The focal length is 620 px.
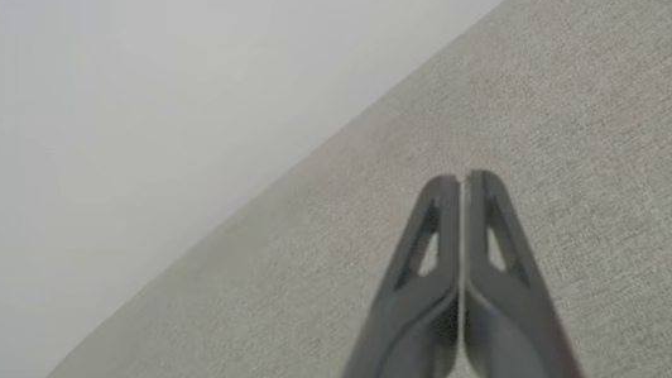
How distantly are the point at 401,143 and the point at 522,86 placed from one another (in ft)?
0.30

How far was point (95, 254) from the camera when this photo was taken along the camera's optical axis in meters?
0.69

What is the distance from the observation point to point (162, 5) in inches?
21.87

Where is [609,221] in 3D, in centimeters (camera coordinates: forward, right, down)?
(22.1, 10.0, 1.3)

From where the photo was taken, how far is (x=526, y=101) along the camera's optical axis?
30.0cm

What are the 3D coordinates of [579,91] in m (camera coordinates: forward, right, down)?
(0.272, 0.112, -0.044)

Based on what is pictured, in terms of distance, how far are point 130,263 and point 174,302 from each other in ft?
0.57

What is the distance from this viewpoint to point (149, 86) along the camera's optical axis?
1.944ft

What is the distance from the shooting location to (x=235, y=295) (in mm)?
440

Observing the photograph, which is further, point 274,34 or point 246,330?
point 274,34

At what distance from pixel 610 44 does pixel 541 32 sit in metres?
0.06

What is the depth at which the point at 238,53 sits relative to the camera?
1.898ft

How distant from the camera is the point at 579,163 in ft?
0.81

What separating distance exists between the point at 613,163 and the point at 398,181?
140mm

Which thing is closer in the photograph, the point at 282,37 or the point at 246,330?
the point at 246,330

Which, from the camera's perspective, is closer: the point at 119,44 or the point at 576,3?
the point at 576,3

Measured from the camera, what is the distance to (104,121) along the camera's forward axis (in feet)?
2.00

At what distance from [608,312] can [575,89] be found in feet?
0.38

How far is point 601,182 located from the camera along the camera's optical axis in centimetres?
23.3

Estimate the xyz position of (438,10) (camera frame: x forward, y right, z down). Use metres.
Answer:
(0.546, 0.092, -0.161)

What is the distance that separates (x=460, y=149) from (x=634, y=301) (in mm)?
139
